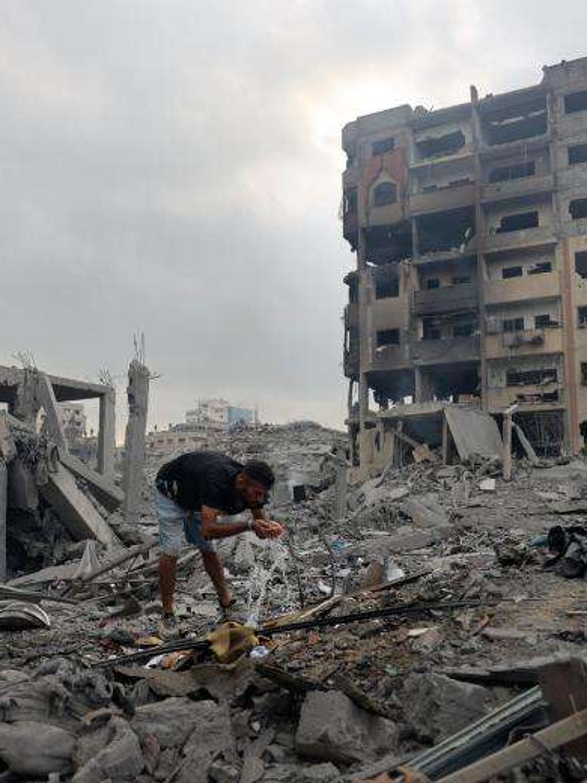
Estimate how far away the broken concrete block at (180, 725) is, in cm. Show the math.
Endpoints: (135, 710), (217, 709)
Real span ≈ 35.1 cm
Apparent span = √((217 - 135)² + (710 - 709)²) = 82 px
Focal length ≈ 690 px
Depth = focal length · real span / apparent span = 690 · 35.1 / 82 = 295.4 cm
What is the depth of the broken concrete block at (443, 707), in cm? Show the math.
Endpoints: (400, 704), (488, 704)
Real span ≈ 34.4 cm
Apparent span = 488 - 400 = 88 px
Depth = focal length · real span / apparent span = 690 · 34.4 / 88 = 269.7 cm
